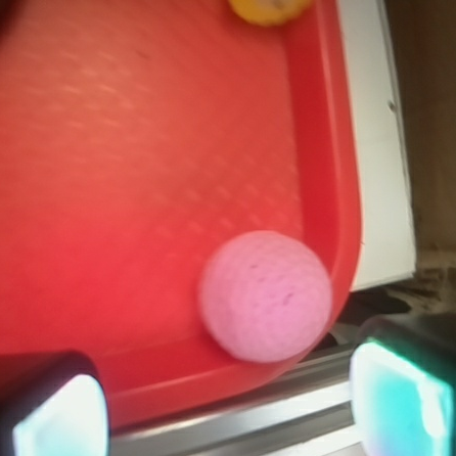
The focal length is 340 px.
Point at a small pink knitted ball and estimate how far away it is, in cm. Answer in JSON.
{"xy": [267, 295], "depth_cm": 9.4}
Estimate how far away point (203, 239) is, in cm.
12.4
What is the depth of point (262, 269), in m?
0.095
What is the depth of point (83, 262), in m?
0.110
